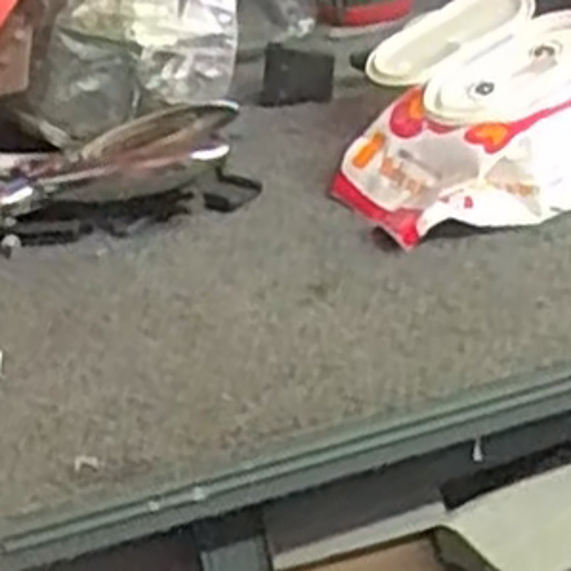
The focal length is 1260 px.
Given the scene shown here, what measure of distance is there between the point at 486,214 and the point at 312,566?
0.178m

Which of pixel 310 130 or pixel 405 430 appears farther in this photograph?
pixel 310 130

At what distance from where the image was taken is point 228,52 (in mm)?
652

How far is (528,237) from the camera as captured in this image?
21.31 inches

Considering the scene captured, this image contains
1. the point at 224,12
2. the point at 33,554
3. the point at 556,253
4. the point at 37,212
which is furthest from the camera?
the point at 224,12

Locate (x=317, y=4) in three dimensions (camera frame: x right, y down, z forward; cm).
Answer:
(2.1, -18.2, 80.7)

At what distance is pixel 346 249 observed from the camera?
550 mm

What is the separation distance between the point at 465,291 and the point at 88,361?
0.152m

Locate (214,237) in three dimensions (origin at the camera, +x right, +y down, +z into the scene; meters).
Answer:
(-0.032, -0.022, 0.574)

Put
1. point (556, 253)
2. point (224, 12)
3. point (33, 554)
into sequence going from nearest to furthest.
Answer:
point (33, 554), point (556, 253), point (224, 12)

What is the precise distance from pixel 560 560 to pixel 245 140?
0.263m

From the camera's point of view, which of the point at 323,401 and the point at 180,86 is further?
the point at 180,86

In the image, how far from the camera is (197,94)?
63.4 centimetres

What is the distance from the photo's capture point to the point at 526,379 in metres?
0.456

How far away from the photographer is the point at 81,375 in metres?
0.488

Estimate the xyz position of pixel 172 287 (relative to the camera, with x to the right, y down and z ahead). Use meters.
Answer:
(-0.048, 0.001, 0.537)

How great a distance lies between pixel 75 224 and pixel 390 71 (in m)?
0.171

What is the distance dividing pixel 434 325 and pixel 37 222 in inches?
8.07

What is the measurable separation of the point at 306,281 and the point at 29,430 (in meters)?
0.133

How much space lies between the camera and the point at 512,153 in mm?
531

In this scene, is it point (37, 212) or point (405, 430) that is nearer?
point (405, 430)

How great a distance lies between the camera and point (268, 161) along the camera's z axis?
2.135 feet

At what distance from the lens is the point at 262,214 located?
584mm
